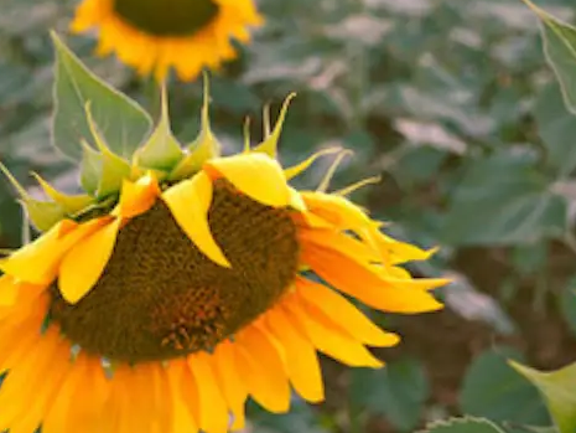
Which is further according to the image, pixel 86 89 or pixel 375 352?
pixel 375 352

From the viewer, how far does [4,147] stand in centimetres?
383

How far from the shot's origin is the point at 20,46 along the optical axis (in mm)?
7736

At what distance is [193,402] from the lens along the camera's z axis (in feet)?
3.62

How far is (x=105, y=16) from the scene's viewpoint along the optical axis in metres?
3.20

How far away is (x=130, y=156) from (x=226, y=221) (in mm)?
163

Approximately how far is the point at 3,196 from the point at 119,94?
3.49 meters

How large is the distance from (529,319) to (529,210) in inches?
61.2

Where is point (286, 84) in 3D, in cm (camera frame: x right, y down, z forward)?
(-1, -49, 463)

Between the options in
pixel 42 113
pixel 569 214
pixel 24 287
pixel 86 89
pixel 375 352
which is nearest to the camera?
pixel 24 287

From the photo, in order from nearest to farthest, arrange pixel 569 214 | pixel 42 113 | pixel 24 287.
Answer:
1. pixel 24 287
2. pixel 569 214
3. pixel 42 113

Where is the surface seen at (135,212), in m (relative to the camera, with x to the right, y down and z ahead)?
(-0.11, 0.00, 0.93)

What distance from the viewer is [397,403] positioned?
314 cm

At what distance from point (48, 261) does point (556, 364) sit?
3.15 m

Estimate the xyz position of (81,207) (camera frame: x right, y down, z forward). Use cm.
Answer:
(-16, -1, 96)

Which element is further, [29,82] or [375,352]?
[29,82]

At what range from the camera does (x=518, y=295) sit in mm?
4569

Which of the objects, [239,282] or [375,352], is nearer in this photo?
[239,282]

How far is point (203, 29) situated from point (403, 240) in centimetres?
75

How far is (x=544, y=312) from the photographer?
4355 millimetres

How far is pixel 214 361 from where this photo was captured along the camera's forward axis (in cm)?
111

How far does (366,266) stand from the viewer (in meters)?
1.02

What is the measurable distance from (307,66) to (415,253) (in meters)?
2.94
